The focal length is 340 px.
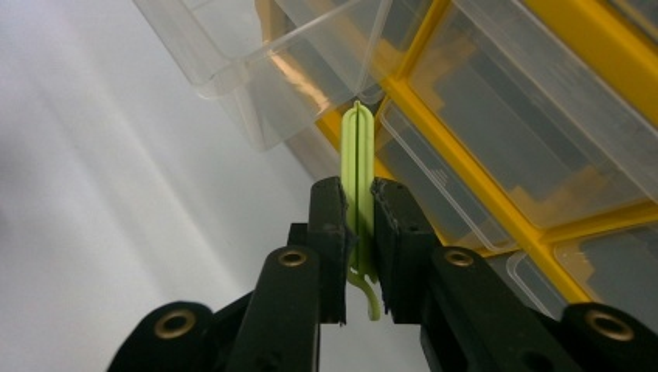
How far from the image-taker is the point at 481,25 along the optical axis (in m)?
0.132

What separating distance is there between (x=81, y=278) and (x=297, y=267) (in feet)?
0.866

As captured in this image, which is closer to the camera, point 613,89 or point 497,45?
point 613,89

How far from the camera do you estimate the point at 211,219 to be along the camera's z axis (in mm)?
281

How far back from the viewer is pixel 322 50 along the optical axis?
0.131 metres

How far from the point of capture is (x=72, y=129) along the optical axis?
29.0cm

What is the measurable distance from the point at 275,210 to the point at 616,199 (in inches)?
8.85

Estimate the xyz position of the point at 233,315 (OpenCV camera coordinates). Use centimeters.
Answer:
(-1.8, 2.5, 6.6)

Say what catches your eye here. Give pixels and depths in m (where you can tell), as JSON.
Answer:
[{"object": "clear pulled-out drawer", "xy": [287, 59]}, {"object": "slim pale-green plastic clip", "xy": [357, 166], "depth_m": 0.090}]

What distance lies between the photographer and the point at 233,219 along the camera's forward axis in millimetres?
283

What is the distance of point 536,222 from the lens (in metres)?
0.178

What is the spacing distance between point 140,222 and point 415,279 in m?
0.261

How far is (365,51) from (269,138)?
0.062 metres

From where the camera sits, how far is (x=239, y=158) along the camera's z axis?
301mm

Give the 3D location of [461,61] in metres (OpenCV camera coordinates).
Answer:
(0.065, -0.061, 0.163)

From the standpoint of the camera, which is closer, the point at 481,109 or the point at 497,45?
the point at 497,45

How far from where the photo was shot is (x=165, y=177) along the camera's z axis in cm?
28.7

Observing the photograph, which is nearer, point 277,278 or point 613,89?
point 277,278
